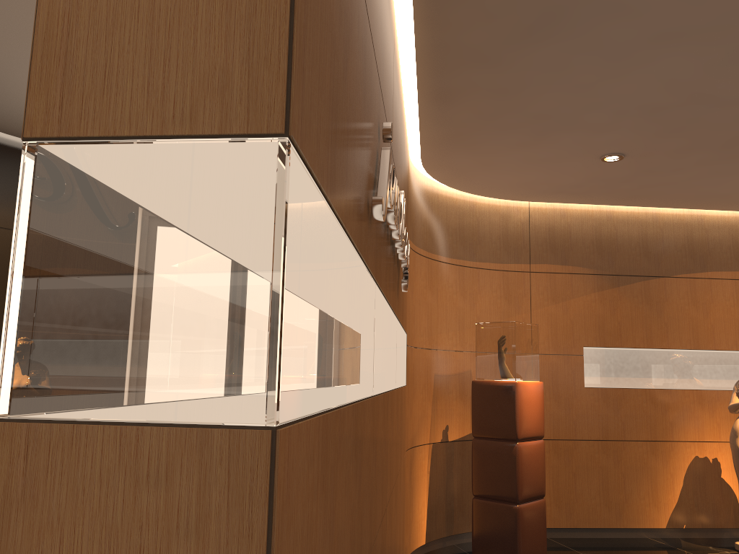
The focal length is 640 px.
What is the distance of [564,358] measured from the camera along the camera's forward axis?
21.1 feet

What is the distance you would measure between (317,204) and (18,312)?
0.50m

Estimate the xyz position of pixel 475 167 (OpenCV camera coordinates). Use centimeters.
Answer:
(91, -94, 552)

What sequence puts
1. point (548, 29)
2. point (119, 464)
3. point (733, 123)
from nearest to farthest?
point (119, 464), point (548, 29), point (733, 123)

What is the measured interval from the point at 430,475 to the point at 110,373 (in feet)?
16.7

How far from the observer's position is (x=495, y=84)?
394 cm

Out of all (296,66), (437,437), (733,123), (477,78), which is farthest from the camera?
(437,437)

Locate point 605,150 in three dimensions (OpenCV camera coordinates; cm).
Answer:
(185, -100, 503)

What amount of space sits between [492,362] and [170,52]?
16.0ft

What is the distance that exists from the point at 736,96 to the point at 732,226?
3223 mm

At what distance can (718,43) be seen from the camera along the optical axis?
11.2ft

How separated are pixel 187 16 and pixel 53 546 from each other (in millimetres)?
762

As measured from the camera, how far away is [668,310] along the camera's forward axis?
6599 mm

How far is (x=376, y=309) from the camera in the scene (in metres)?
2.35

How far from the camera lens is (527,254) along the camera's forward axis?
6.56 meters

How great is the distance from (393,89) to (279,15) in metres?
2.35

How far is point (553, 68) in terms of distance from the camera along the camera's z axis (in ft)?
12.2

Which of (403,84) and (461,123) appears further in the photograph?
(461,123)

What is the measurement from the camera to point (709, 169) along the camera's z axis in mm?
5442

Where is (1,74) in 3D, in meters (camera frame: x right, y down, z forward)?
(-2.27, -1.25, 3.96)

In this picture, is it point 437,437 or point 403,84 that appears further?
point 437,437

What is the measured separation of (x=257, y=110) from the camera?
91 centimetres

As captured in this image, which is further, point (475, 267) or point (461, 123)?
point (475, 267)
